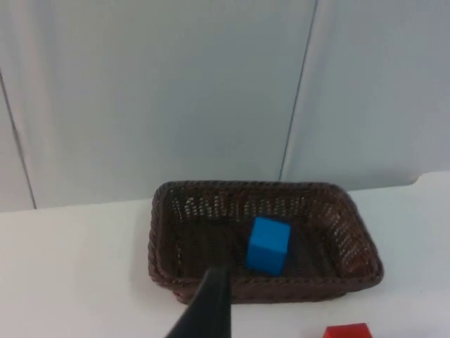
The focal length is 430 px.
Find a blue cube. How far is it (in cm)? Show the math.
Position in the image: (269, 239)
Endpoints: (262, 270), (274, 221)
Span in the image = √((274 - 262)² + (270 - 221)²) = 50 px
Physical span ≈ 6.7 cm
Depth = focal length × physical span / span in the image = 430 × 6.7 / 50 = 57.6 cm
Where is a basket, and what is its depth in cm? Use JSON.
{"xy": [202, 218], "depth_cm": 65.2}
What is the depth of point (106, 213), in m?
0.674
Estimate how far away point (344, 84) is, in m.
0.654
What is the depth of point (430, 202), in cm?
76.1
